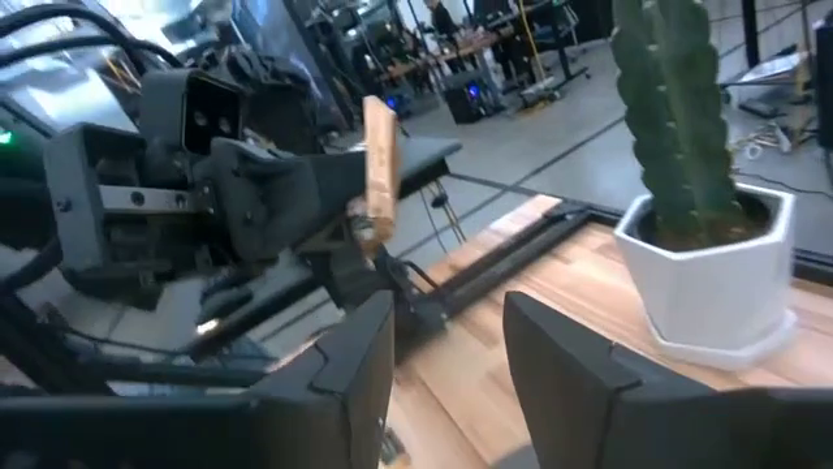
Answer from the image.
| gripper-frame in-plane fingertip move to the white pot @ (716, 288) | 10 in to the right and 4 in down |
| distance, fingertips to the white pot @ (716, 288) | 14 in |
